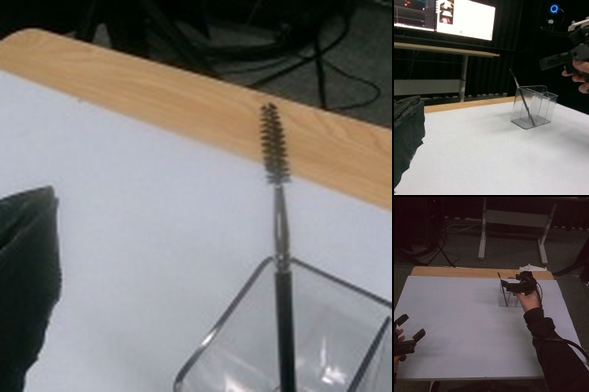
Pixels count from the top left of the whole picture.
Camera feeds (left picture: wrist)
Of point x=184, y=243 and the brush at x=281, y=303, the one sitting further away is point x=184, y=243.
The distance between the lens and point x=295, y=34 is 164 centimetres.
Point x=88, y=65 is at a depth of 52 centimetres.
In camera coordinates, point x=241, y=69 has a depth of 161 centimetres.
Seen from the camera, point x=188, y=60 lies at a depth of 150 centimetres.
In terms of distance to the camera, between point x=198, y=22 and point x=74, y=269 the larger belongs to point x=198, y=22.
